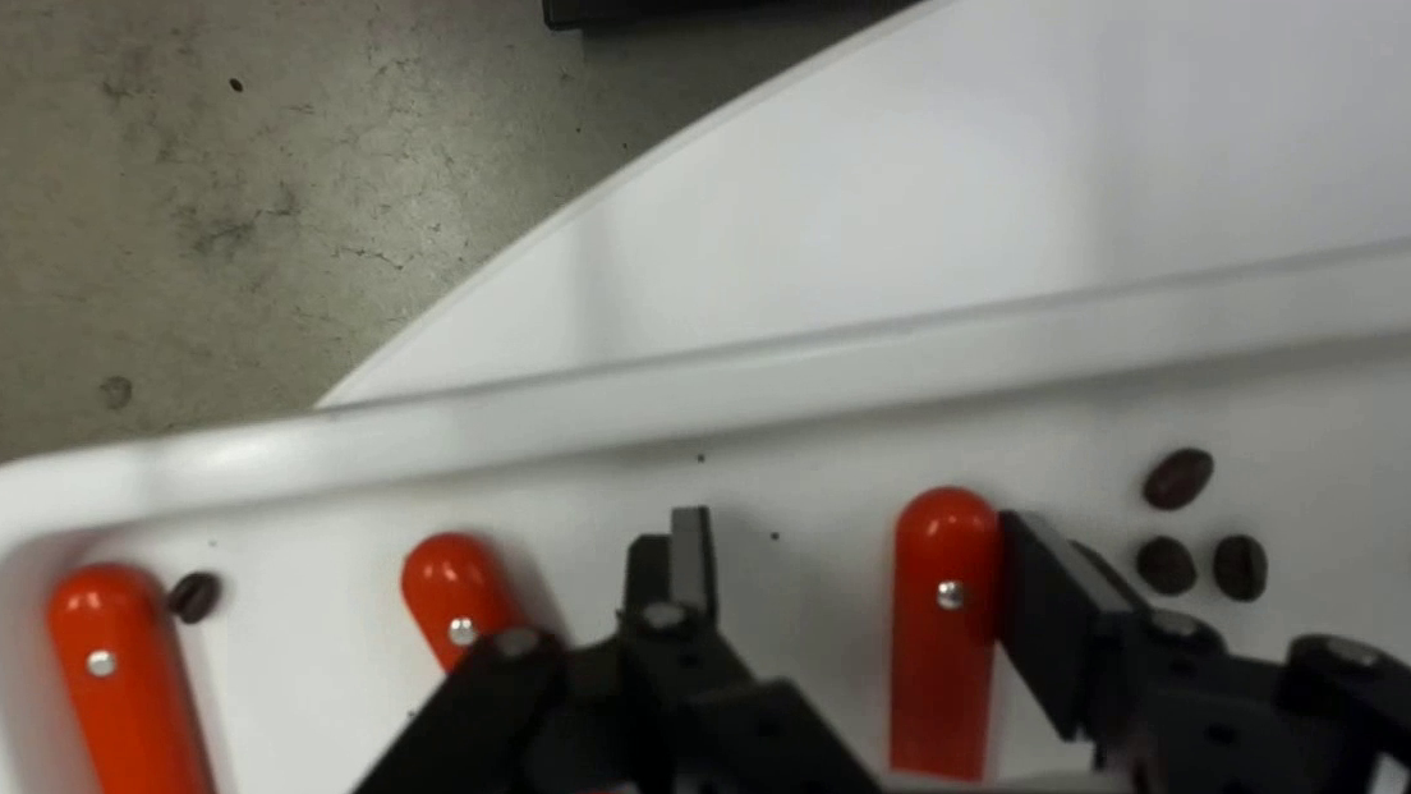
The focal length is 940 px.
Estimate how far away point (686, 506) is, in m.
0.166
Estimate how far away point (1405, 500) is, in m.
0.159
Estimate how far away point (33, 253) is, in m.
0.941
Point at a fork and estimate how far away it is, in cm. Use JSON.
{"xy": [945, 666], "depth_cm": 16.2}
